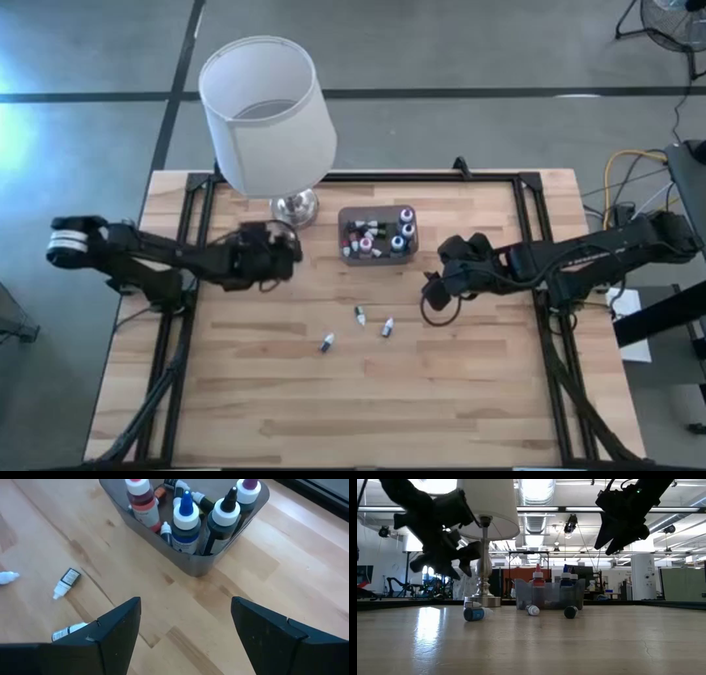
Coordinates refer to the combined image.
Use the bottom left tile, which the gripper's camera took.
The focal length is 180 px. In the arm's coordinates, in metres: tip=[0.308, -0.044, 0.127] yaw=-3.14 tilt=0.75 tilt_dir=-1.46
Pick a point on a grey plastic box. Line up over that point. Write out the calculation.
Grey plastic box: pixel (192, 560)
Going straight down, the gripper lands at: (191, 629)
Offset right in the picture ≈ 0.003 m
Offset up in the picture ≈ 0.073 m
Picture right, in the arm's axes = (cos(yaw), sin(yaw)) = (cos(-3.14), sin(-3.14)) = (-1.000, -0.002)
Picture up, in the arm's axes = (-sin(yaw), cos(yaw)) = (0.002, -1.000)
Move = offset right · picture right + offset up · picture up = 0.003 · (-1.000, -0.002) + 0.073 · (0.002, -1.000) = (-0.003, -0.073) m
Target = tip + move = (0.308, -0.044) + (-0.003, -0.073) = (0.305, -0.117) m
Length of the move = √((-0.003)² + (-0.073)²) = 0.073 m
Lined up to begin with (within 0.02 m)? 0.073 ≥ 0.02, so no
